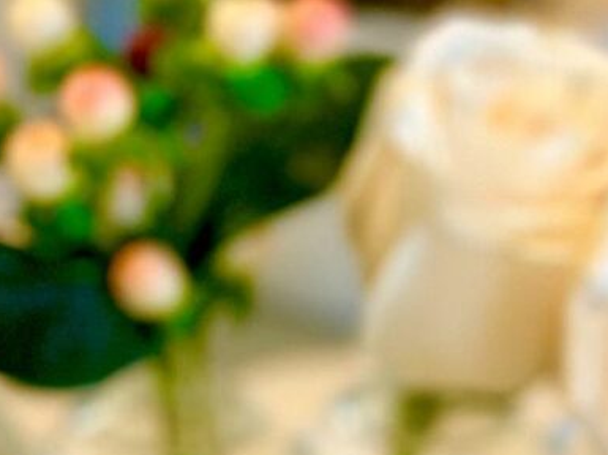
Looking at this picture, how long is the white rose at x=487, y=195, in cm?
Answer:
My estimate is 5.8 cm.
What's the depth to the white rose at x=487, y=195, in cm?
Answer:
It's 49.8 cm away.
